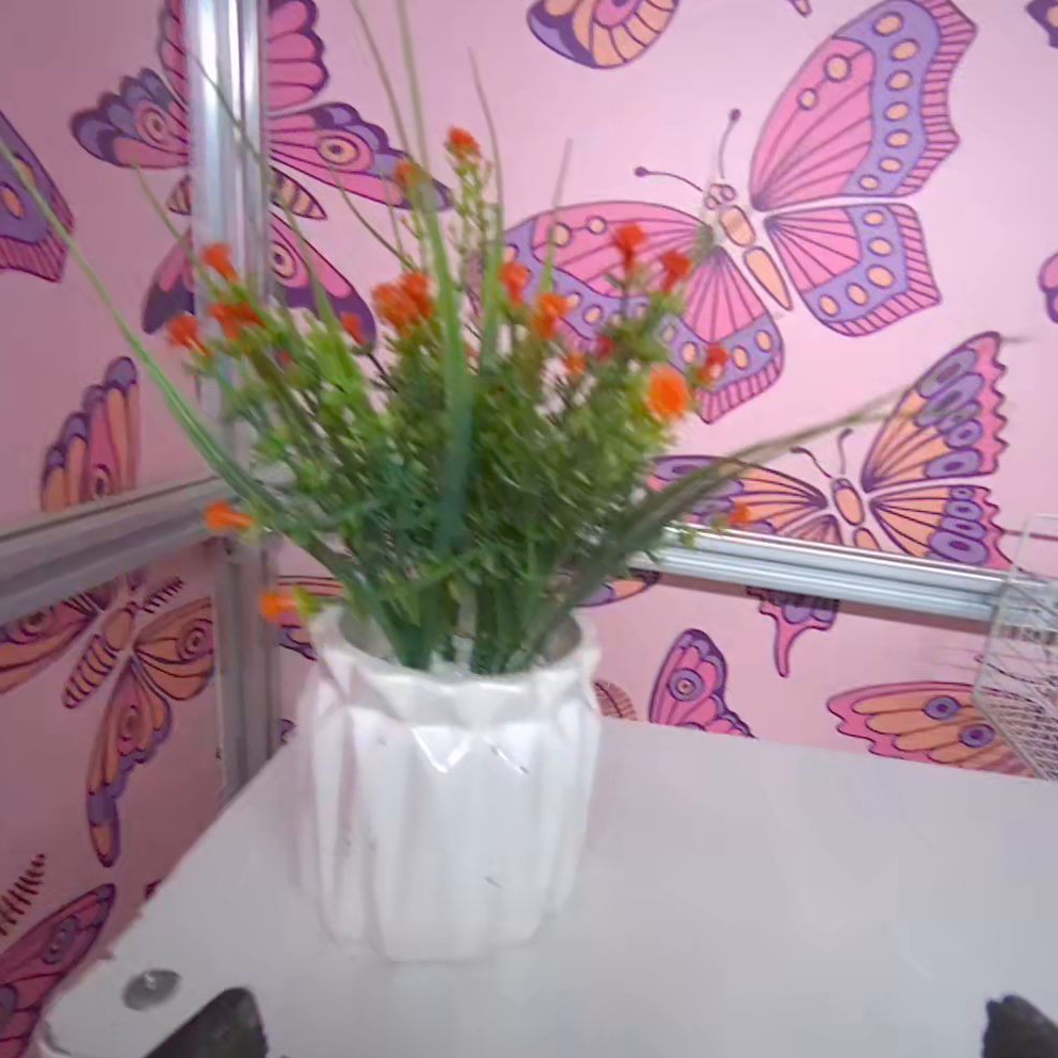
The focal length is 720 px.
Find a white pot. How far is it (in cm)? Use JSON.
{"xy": [449, 762], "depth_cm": 18.0}
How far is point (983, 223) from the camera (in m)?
0.44
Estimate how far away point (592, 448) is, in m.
0.17
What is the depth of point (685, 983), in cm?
20.7
